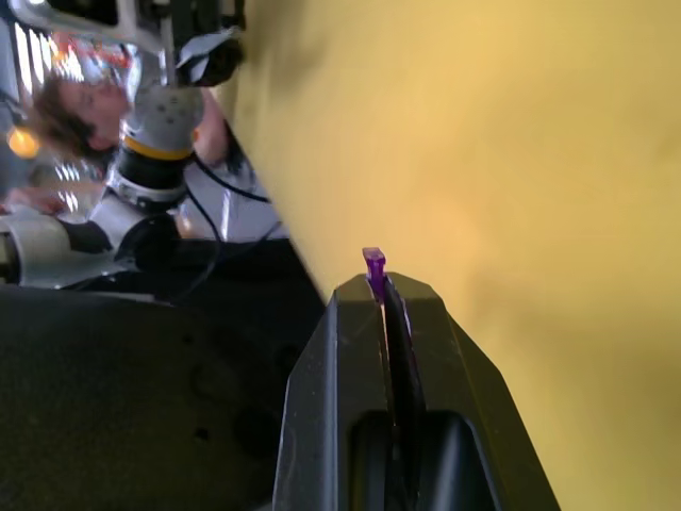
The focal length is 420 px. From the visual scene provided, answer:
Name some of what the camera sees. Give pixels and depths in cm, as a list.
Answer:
- purplish fuse (375, 263): 10.5 cm

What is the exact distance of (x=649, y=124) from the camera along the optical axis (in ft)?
0.241

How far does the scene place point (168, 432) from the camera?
205mm

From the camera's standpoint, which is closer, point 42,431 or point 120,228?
point 42,431

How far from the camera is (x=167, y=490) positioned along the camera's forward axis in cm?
18.7

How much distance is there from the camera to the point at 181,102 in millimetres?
348

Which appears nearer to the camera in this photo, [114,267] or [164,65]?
[164,65]

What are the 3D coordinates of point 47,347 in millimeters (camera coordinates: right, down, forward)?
(-155, 50, 215)

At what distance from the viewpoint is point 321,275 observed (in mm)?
201

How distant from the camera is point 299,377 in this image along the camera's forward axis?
0.069 m

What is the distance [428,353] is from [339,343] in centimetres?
1.4

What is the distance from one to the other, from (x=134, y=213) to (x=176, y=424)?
0.236 meters

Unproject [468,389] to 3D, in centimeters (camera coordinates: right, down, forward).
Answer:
(1.9, 2.1, 6.3)

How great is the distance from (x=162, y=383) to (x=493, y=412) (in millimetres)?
207

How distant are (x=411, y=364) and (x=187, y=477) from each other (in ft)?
0.578

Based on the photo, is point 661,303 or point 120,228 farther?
point 120,228

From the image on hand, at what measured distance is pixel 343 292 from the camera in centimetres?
8.3

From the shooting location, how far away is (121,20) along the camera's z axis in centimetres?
23.4
